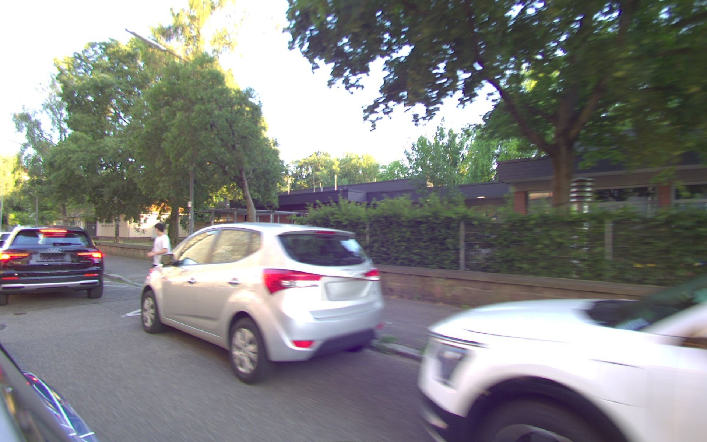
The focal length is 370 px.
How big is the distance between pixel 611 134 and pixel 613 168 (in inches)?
150

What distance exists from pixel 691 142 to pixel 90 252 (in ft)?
36.5

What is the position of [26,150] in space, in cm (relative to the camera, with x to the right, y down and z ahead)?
(-2953, -618, 3377)

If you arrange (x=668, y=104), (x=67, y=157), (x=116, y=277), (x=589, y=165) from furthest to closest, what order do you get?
(x=67, y=157), (x=116, y=277), (x=589, y=165), (x=668, y=104)

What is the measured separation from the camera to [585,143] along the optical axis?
7980mm

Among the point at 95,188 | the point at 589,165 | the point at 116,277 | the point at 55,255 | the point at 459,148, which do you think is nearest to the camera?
the point at 55,255

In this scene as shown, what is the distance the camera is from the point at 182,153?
495 inches

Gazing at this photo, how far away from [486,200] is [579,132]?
13.2m

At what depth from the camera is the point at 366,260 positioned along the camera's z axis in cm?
424

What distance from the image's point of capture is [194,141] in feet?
41.0

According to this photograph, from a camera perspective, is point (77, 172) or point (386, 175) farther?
point (386, 175)

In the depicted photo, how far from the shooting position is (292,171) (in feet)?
50.9

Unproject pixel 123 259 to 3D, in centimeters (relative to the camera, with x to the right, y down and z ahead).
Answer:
(-1119, 195, 1834)

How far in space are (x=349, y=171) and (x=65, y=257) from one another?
6457 cm

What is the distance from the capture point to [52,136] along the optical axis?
32.9 meters

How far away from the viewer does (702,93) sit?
5028 mm

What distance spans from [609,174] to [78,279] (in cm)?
1481

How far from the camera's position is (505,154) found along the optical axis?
37682 millimetres

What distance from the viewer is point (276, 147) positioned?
16928mm

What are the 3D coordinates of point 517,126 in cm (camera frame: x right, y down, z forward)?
(344, -182, 744)

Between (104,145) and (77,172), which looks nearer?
(104,145)

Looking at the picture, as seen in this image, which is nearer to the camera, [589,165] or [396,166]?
[589,165]

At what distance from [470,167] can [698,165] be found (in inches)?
1200
